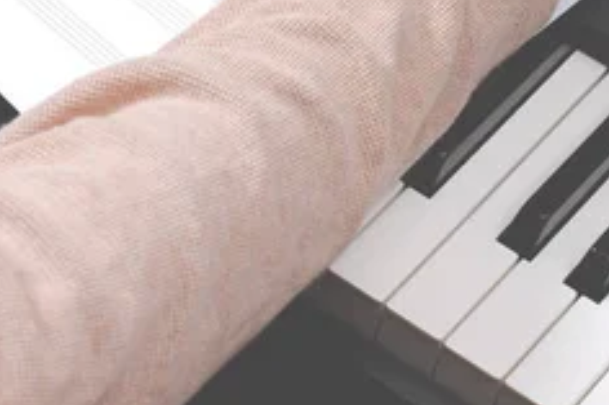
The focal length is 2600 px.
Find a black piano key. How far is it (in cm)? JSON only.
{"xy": [486, 112], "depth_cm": 105.7}
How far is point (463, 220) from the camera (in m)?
1.039
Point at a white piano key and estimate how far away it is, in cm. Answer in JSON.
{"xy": [548, 277], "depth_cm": 102.7}
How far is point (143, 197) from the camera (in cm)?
86.0
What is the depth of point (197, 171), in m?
0.873
